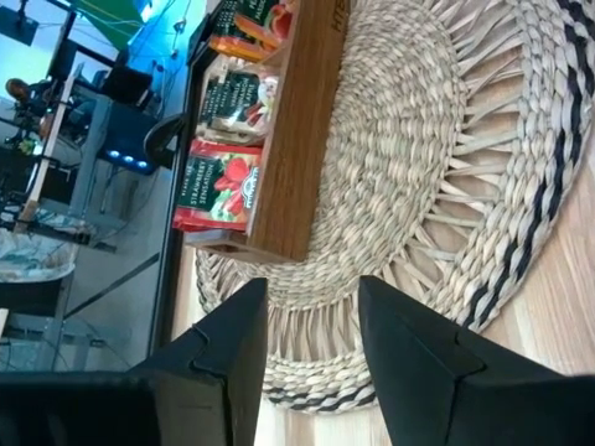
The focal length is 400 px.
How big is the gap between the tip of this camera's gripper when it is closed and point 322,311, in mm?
161

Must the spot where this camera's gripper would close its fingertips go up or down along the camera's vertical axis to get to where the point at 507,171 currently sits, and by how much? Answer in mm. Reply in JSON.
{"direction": "up", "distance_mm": 45}

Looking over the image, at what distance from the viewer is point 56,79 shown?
3491mm

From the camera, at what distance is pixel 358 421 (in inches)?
8.83

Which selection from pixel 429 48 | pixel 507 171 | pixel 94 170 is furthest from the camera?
pixel 94 170

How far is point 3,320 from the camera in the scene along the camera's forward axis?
7.813ft

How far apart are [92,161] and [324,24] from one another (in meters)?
3.415

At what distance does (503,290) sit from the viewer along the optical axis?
18.3 centimetres

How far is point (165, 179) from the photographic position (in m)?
3.126

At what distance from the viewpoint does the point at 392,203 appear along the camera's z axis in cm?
24.7

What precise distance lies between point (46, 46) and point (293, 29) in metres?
4.164

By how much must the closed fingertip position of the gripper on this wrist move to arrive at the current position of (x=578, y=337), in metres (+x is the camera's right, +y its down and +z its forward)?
(0.105, 0.025, 0.051)

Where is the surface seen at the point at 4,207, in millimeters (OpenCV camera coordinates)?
(-2420, -128, 3175)

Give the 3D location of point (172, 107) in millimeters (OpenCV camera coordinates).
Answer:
(-1067, -989, 3386)

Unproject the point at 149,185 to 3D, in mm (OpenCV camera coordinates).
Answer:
(-1274, -324, 3391)

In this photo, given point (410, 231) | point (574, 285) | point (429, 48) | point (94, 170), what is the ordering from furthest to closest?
point (94, 170) → point (429, 48) → point (410, 231) → point (574, 285)

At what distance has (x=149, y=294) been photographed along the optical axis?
272.3 cm

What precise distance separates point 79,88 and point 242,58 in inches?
148.15

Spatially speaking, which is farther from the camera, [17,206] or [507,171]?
[17,206]

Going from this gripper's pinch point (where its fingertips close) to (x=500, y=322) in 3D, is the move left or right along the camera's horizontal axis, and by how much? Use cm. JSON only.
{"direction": "right", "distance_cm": 8.6}

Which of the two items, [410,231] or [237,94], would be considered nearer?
[410,231]

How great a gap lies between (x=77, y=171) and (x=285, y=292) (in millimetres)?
3422

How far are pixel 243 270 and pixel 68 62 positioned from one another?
4.103 metres

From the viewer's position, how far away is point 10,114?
3.334 meters

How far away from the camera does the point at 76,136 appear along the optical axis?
3344 mm

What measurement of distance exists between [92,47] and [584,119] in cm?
443.7

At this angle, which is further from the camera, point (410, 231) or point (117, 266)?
point (117, 266)
